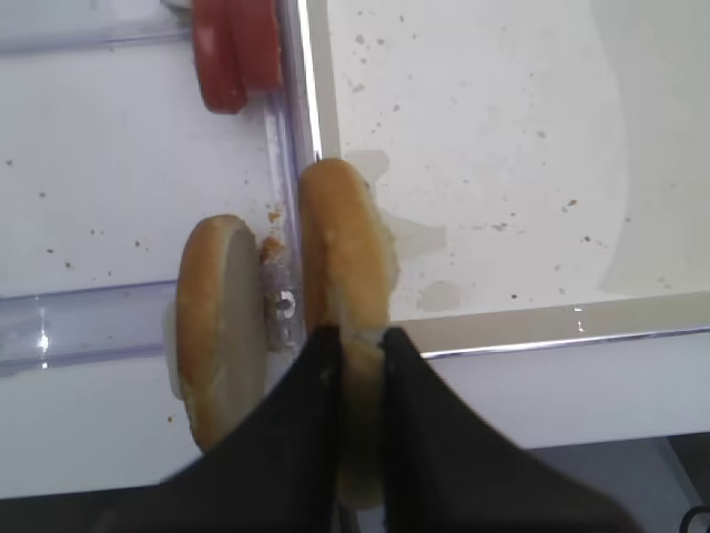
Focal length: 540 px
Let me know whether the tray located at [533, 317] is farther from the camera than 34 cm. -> No.
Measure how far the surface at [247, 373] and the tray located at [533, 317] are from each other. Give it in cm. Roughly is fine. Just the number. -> 13
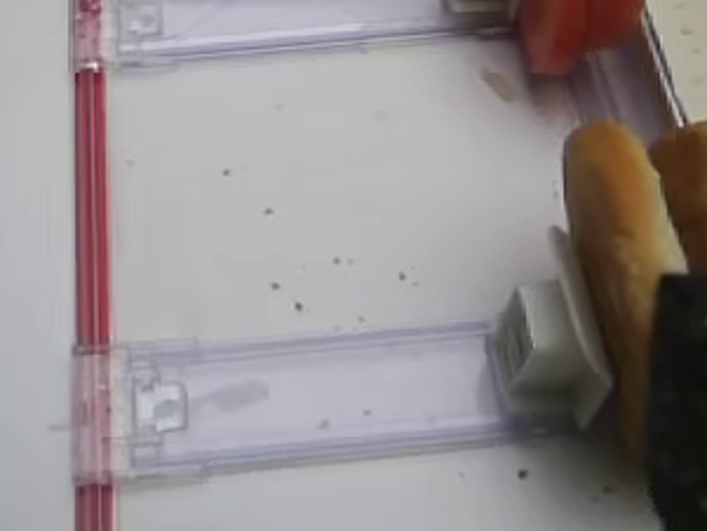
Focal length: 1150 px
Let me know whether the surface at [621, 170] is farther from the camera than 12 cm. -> Yes.
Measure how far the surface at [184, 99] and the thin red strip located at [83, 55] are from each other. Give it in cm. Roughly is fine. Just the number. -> 4
